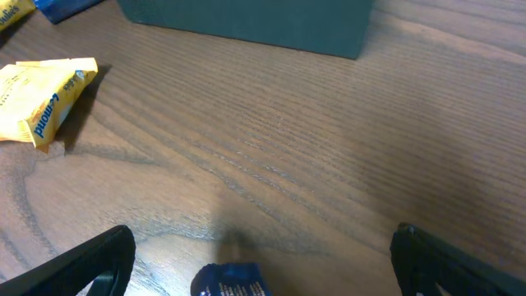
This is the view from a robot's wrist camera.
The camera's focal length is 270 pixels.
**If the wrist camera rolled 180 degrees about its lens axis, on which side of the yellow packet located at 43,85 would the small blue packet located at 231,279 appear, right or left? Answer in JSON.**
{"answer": "left"}

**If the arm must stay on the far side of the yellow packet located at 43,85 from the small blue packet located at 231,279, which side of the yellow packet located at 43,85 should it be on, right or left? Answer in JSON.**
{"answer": "left"}

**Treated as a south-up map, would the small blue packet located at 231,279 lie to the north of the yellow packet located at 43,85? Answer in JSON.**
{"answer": "yes"}

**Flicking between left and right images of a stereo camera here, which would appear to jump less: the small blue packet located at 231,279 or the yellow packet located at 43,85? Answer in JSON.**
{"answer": "the yellow packet"}

